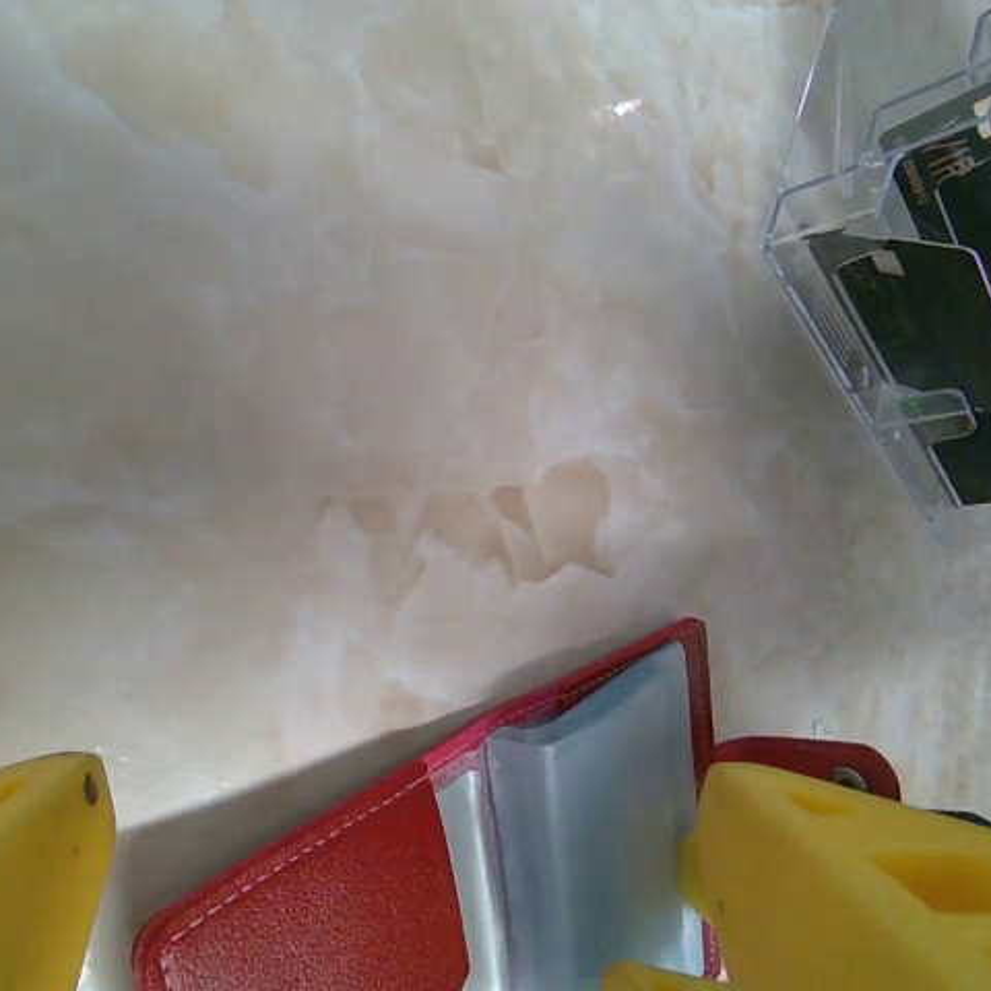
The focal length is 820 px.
<question>the black rectangular VIP card at (987, 186) less than 10 centimeters from the end effector fingertips
Format: JSON</question>
<answer>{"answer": false}</answer>
